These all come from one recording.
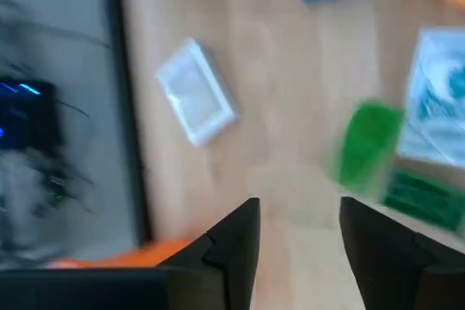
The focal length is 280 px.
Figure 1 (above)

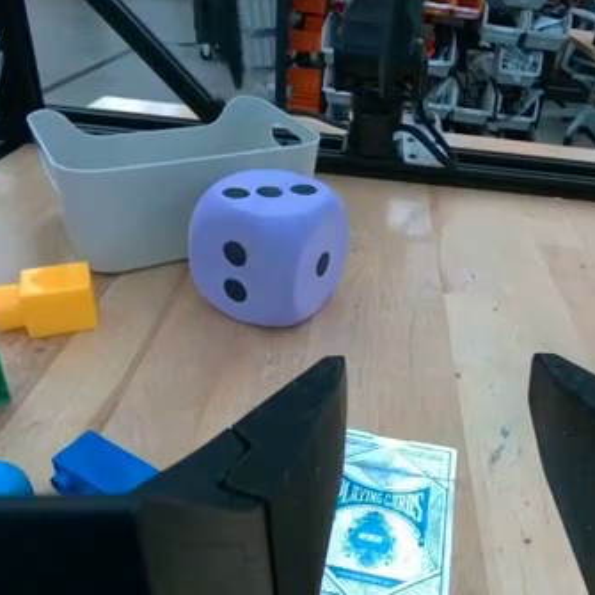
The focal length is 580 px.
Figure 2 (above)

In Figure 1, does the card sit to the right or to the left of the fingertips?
right
